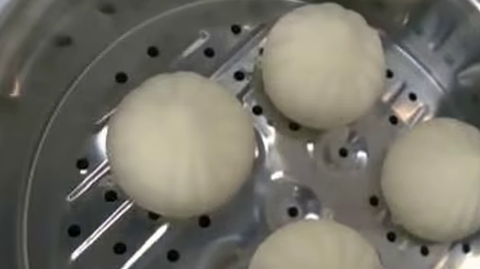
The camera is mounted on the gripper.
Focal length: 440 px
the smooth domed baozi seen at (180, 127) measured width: 70 mm
